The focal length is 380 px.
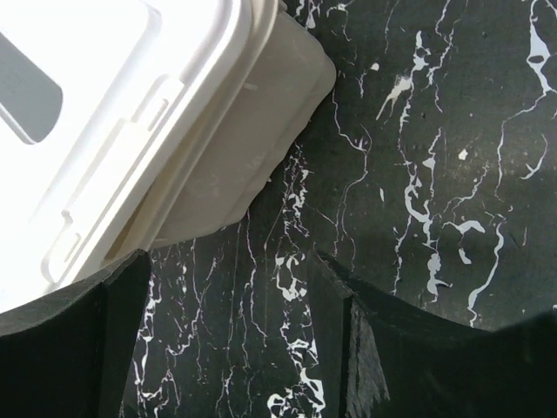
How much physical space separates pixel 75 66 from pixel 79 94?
0.058 feet

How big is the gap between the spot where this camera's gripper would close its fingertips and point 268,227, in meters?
0.199

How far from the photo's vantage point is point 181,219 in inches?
9.83

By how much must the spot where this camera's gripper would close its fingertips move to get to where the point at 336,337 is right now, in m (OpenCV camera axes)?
(0.036, 0.015, -0.046)

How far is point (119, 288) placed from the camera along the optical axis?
108 mm

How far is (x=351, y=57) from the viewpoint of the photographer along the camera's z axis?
29.9 cm

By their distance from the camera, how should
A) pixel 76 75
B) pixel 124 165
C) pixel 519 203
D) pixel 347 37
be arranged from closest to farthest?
1. pixel 124 165
2. pixel 76 75
3. pixel 519 203
4. pixel 347 37

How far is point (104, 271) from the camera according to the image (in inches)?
4.43

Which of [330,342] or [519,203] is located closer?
[330,342]

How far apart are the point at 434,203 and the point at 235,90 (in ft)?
0.548

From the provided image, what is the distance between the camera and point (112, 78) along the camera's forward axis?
0.566 feet

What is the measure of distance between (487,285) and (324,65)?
0.600 ft

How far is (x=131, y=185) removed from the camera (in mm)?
164

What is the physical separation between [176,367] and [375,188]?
0.304 meters

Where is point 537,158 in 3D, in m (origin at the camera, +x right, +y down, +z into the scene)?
(0.156, -0.030, 0.241)

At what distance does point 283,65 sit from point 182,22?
69 millimetres

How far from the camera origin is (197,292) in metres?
0.398

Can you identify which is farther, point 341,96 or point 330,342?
point 341,96

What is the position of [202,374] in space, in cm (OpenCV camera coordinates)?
(-8.3, 17.9, 40.1)

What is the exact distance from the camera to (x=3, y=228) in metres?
0.203

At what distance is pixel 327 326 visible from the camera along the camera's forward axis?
0.372 ft

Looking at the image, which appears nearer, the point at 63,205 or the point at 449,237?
the point at 63,205

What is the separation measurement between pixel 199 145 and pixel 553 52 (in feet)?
0.702

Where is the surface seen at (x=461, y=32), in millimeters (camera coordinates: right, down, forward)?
(120, -116, 259)

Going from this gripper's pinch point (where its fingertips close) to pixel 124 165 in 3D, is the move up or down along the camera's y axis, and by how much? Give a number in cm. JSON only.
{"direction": "up", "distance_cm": 3.9}

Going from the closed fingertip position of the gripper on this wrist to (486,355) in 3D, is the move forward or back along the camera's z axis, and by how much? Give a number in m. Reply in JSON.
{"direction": "back", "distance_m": 0.101}

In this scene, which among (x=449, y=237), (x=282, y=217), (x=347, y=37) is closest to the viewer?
(x=449, y=237)
